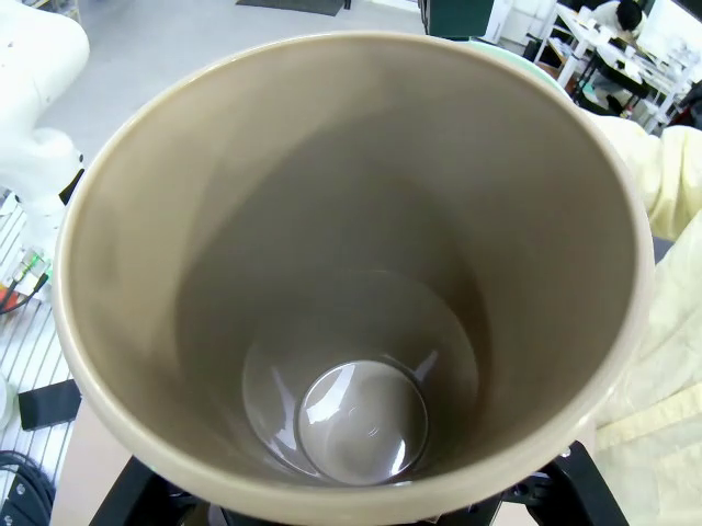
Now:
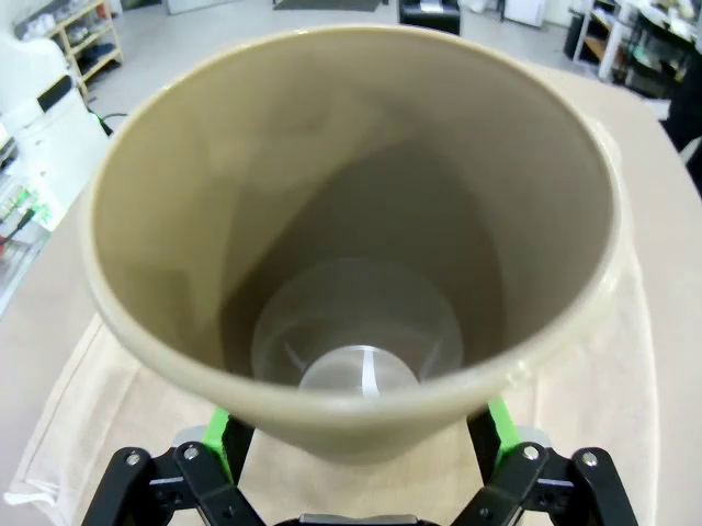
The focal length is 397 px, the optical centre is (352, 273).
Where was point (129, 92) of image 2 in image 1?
[90, 85]
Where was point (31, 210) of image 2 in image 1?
[45, 275]
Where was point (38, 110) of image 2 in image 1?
[60, 203]
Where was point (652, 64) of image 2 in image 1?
[599, 100]
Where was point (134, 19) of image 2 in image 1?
out of view
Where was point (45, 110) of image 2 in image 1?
[65, 202]
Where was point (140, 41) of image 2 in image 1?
[103, 26]
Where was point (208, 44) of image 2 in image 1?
[171, 38]
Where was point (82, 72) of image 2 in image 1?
hidden
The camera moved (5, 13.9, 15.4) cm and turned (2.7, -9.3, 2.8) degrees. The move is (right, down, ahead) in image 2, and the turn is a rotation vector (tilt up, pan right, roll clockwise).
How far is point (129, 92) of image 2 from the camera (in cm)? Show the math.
In image 1: (90, 85)
Lens distortion: too large to triangulate
Depth ~ 213.5 cm
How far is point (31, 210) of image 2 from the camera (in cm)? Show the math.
In image 1: (45, 275)
Lens distortion: too large to triangulate
Depth ~ 42.4 cm
